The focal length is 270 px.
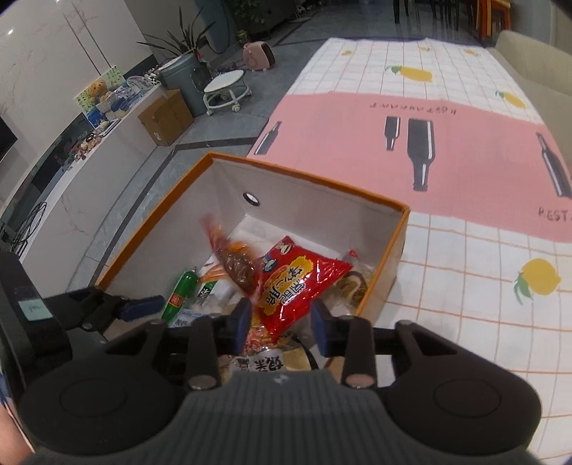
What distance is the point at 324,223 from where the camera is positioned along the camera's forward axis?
0.824ft

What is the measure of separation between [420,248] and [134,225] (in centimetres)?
114.7

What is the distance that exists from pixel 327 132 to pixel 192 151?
1.035 metres

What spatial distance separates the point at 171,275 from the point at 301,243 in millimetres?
152

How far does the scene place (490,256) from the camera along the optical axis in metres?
0.232

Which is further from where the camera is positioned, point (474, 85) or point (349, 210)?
point (474, 85)

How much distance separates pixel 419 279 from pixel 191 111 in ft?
5.273

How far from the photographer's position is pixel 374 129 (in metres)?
0.388

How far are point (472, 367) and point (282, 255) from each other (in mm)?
218

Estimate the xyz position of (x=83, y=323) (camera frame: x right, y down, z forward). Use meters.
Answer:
(-0.136, 0.056, 0.141)

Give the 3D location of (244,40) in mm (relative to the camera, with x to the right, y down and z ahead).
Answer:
(-389, -2082, 2180)

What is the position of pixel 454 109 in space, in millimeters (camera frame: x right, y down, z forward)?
(313, -239, 367)

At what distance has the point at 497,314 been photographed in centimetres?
19.9

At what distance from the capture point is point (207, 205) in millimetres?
289

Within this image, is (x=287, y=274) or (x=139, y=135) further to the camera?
(x=139, y=135)

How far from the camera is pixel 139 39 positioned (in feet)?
4.134

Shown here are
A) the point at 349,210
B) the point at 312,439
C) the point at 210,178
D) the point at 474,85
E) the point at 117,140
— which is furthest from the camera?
the point at 117,140

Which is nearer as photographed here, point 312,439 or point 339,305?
point 312,439

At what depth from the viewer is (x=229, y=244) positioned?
12.36 inches

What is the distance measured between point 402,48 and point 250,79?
1312mm

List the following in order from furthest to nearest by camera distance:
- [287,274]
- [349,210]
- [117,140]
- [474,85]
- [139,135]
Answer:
[139,135] → [117,140] → [474,85] → [287,274] → [349,210]

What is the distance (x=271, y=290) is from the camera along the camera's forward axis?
0.235 m

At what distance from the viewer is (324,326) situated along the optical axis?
0.097 meters
